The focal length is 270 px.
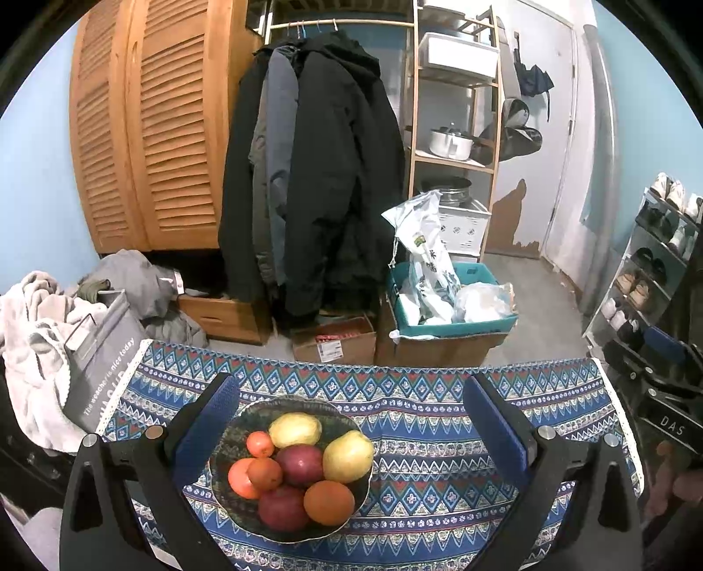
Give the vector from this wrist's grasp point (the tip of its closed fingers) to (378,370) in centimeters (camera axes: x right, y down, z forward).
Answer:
(5.4, 10.2, 35.5)

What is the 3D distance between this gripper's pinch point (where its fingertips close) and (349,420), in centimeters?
28.9

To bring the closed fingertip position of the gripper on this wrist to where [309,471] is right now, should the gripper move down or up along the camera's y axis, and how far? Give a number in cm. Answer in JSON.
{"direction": "down", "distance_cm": 19.7}

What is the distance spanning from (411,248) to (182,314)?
0.849 metres

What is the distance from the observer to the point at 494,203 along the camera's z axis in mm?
1515

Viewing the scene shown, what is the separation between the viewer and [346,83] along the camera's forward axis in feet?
1.616

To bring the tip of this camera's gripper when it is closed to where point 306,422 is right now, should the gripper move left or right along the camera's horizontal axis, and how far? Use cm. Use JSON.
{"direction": "left", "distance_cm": 6.3}

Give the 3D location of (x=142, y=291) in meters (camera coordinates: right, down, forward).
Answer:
(-0.634, -0.015, 0.645)

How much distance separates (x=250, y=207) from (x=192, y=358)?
1.225ft

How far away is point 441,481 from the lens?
12.81 inches

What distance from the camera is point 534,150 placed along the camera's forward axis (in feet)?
2.181

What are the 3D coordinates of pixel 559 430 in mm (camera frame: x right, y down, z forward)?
(425, 272, 369)

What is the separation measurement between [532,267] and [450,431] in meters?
1.715

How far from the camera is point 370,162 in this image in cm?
59.5

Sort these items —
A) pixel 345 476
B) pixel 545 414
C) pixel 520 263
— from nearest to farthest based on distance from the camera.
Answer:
pixel 345 476 < pixel 545 414 < pixel 520 263

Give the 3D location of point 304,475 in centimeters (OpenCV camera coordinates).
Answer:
(-6.0, 23.8, 29.6)

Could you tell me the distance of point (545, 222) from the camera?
5.046 ft

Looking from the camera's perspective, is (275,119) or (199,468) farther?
(275,119)

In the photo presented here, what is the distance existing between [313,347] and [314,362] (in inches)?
1.97

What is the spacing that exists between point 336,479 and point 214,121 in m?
0.789

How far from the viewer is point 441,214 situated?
0.783 metres

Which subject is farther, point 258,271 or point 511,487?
point 258,271

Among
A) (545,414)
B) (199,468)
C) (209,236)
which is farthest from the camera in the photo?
(209,236)

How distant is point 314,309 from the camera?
713 millimetres

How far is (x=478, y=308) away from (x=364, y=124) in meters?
0.567

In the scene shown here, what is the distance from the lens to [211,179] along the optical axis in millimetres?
615
